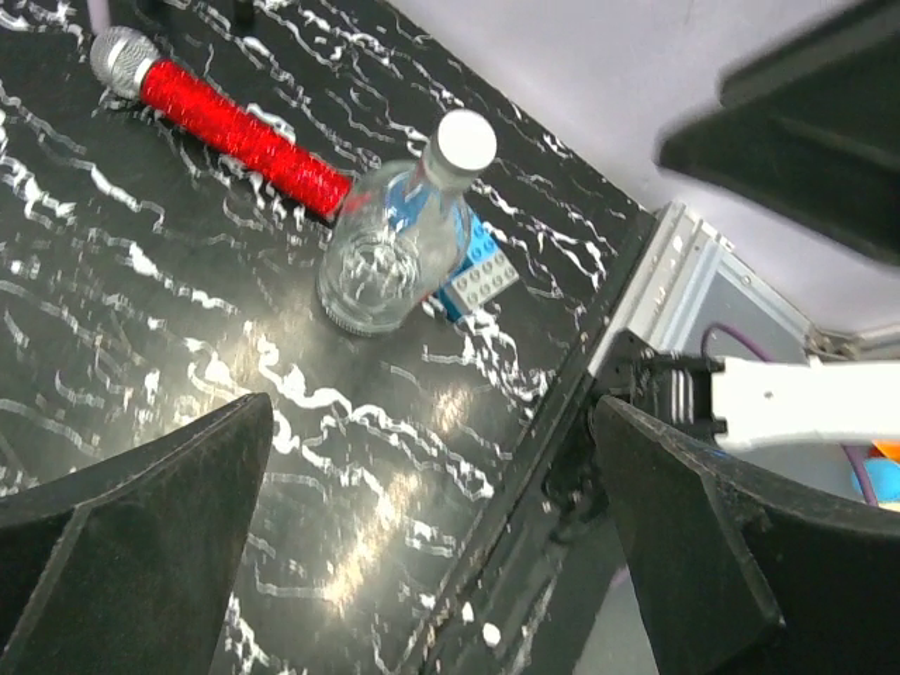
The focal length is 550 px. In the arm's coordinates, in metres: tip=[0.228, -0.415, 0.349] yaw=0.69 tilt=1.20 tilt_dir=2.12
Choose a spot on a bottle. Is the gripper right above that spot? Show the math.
Bottle: at (398, 245)
Where the gripper would land: (294, 478)
Offset right in the picture ≈ 0.037 m
Offset up in the picture ≈ 0.141 m
Picture right, in the arm's axes = (cos(yaw), sin(yaw)) = (cos(0.69), sin(0.69)) = (0.771, 0.637)
Picture up, in the arm's axes = (-sin(yaw), cos(yaw)) = (-0.637, 0.771)
Move = offset right · picture right + offset up · picture up = 0.037 · (0.771, 0.637) + 0.141 · (-0.637, 0.771) = (-0.061, 0.132) m
Target = tip + move = (0.228, -0.415) + (-0.061, 0.132) = (0.167, -0.283) m
Distance to move = √((-0.061)² + 0.132²) = 0.145 m
Lined up (within 0.02 m)? 0.145 ≥ 0.02, so no
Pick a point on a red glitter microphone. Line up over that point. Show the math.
Red glitter microphone: at (127, 62)
Where the gripper would land: (294, 478)
Offset right in the picture ≈ -0.165 m
Offset up in the picture ≈ 0.312 m
Picture right, in the arm's axes = (cos(yaw), sin(yaw)) = (cos(0.69), sin(0.69)) = (0.771, 0.637)
Picture up, in the arm's axes = (-sin(yaw), cos(yaw)) = (-0.637, 0.771)
Move = offset right · picture right + offset up · picture up = -0.165 · (0.771, 0.637) + 0.312 · (-0.637, 0.771) = (-0.326, 0.135) m
Target = tip + move = (0.228, -0.415) + (-0.326, 0.135) = (-0.098, -0.280) m
Distance to move = √((-0.326)² + 0.135²) = 0.353 m
Already lined up (within 0.02 m)? 0.353 ≥ 0.02, so no
